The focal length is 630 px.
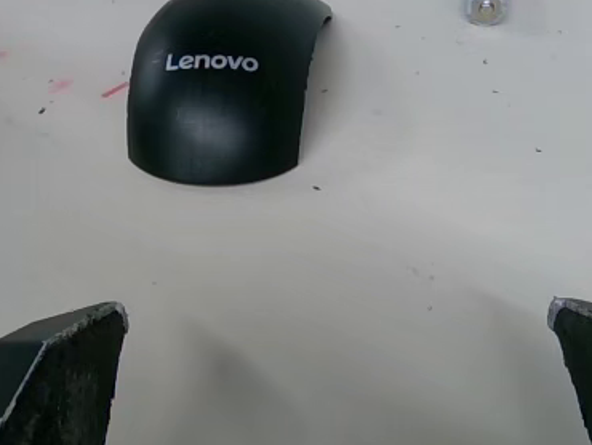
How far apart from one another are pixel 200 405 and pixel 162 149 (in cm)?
8.2

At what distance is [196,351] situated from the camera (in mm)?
131

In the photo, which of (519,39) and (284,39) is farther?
(519,39)

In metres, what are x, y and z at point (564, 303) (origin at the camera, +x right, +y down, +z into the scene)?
(0.043, 0.013, 0.100)

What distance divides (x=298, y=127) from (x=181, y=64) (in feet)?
0.121

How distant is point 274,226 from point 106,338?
0.079 m

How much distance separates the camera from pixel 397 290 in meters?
0.144

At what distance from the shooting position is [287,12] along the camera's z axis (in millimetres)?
196

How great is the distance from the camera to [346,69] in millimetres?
217

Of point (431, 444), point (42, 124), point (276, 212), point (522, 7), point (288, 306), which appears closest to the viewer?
point (431, 444)

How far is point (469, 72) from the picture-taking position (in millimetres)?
212

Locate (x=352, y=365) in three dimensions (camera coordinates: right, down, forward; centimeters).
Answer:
(1.2, 3.0, 12.8)

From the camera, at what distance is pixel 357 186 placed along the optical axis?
176 mm

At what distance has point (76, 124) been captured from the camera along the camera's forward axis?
201 mm

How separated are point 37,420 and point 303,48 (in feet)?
0.465

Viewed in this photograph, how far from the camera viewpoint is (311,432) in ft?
0.384

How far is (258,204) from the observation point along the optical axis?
17.2 cm

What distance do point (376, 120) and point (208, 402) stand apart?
0.110 m

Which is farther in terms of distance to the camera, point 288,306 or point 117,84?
point 117,84

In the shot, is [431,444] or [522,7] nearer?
[431,444]

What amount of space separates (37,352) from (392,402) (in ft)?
0.243

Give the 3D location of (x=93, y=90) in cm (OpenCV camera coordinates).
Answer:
(-6.8, -4.4, 21.4)

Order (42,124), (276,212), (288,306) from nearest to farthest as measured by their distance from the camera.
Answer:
(288,306) → (276,212) → (42,124)
